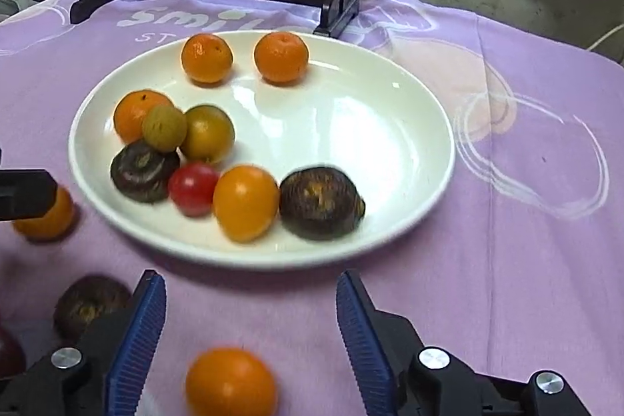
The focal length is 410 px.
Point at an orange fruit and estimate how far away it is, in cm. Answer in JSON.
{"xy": [244, 195], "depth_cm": 20.8}
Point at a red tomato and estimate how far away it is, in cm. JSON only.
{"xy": [192, 183], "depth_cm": 22.1}
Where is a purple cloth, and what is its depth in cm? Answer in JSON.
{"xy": [570, 249], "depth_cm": 20.4}
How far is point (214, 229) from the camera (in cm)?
22.6
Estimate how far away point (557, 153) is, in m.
0.268
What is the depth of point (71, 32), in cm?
46.1
